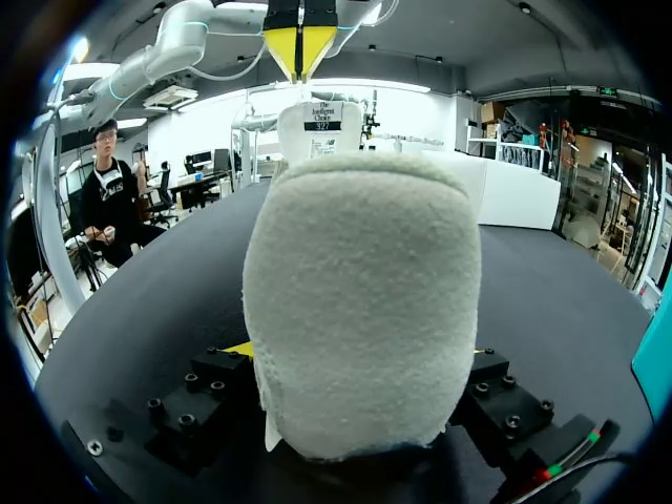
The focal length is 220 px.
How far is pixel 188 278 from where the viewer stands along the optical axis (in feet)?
0.690

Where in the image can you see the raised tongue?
(317, 118)

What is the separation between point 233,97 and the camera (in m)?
3.385

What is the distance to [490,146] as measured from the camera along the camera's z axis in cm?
347.4

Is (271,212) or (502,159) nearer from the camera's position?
(271,212)

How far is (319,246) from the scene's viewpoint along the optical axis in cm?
5.0

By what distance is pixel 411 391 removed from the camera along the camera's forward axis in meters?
0.048

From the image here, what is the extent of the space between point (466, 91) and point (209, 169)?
5969 millimetres

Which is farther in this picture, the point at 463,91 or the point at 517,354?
the point at 463,91

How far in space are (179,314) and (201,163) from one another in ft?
17.610

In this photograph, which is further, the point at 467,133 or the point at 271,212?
the point at 467,133

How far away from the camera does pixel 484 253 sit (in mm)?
288

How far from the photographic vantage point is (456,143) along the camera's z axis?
3.915 meters

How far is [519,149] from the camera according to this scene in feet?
7.944

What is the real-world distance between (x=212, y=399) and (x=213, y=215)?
19.80 inches

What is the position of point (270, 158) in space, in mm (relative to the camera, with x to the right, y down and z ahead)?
(-1557, -1923, 3716)

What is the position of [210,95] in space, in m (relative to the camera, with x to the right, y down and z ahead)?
(-3.108, -3.599, 3.085)

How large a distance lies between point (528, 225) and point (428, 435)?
57.2 cm
